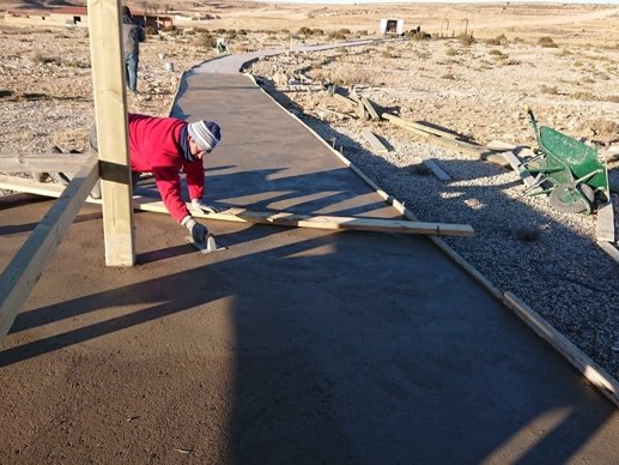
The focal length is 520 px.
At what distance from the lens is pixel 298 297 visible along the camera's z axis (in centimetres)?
388

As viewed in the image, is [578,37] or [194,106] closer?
[194,106]

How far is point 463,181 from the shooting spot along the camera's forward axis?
9.17 meters

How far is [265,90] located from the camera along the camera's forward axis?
52.7 feet

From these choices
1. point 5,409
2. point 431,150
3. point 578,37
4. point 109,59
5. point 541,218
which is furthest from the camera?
point 578,37

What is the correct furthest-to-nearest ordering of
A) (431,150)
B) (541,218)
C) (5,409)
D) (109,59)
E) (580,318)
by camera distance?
(431,150) > (541,218) > (580,318) > (109,59) > (5,409)

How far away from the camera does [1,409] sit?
8.75 ft

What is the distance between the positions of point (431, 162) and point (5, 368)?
8230mm

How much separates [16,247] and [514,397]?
12.9 feet

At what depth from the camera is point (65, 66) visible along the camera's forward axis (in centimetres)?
2046

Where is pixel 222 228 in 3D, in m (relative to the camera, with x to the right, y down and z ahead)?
(-0.83, -0.04, 5.00)

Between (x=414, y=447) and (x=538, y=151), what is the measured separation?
9949mm

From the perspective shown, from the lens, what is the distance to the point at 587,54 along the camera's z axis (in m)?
37.3

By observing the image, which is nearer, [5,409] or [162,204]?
[5,409]

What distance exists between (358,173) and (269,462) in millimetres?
5021

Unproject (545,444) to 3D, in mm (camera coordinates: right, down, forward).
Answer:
(1228, 1099, 2687)

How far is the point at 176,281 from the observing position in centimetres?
397

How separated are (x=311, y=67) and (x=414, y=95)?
27.2 feet

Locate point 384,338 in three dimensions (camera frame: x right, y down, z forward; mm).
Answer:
(504, 707, 3474)

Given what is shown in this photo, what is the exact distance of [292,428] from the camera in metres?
2.66

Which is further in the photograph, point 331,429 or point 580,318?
point 580,318

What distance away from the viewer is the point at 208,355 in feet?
10.5

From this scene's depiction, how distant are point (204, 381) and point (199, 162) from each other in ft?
7.85
